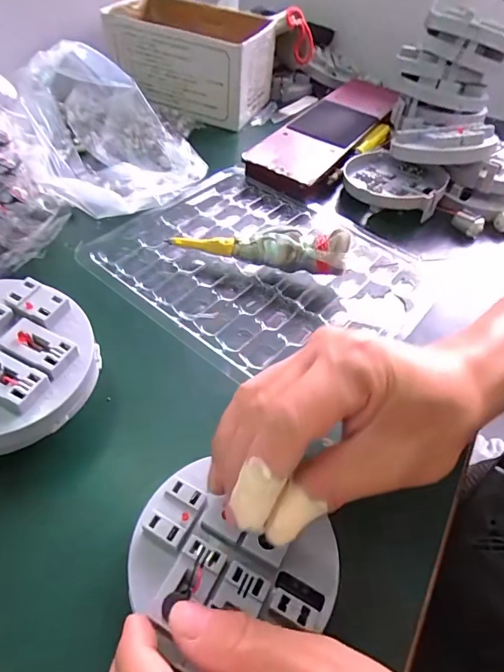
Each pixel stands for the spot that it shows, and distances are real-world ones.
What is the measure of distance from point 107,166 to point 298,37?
0.33 m

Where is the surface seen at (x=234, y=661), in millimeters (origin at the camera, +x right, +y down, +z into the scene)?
(-7, 122, 160)

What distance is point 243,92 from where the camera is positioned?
53.1 cm

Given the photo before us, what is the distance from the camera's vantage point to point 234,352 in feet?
1.00

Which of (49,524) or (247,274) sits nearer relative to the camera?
(49,524)

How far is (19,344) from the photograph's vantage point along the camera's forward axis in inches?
9.26

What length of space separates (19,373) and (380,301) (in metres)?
0.28

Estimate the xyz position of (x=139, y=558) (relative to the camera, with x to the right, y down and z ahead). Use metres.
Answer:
(-0.056, 0.110, 0.210)

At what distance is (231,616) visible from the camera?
0.17 meters

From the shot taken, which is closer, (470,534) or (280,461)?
(280,461)

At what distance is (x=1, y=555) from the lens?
223 millimetres

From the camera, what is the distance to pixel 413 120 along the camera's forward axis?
49.6cm

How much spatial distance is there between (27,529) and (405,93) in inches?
22.23

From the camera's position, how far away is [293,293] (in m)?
0.35

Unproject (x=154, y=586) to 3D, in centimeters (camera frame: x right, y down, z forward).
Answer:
(-4.7, 11.9, 20.1)

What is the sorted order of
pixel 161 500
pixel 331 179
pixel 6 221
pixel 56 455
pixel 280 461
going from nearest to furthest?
pixel 280 461 < pixel 161 500 < pixel 56 455 < pixel 6 221 < pixel 331 179

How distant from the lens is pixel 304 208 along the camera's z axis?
0.43 meters

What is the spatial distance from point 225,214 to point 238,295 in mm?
118

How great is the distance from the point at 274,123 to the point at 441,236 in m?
0.28

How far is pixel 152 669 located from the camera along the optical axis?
0.16 metres

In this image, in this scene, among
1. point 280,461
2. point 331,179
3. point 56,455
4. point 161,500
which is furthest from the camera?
point 331,179
